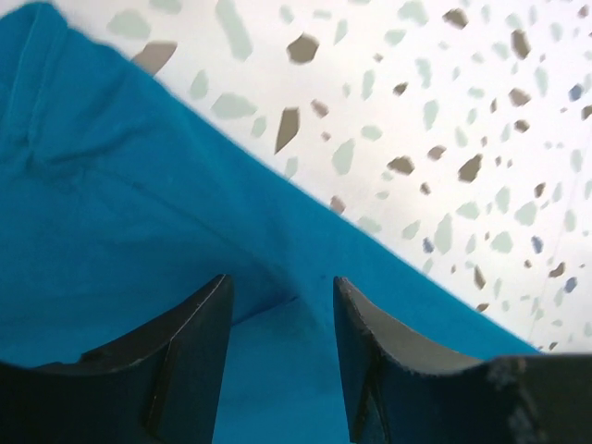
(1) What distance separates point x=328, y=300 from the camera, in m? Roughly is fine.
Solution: approx. 0.19 m
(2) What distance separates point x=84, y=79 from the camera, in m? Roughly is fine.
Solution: approx. 0.14 m
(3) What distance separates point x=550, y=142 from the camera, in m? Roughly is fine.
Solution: approx. 0.28 m
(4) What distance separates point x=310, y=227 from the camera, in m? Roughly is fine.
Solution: approx. 0.20 m
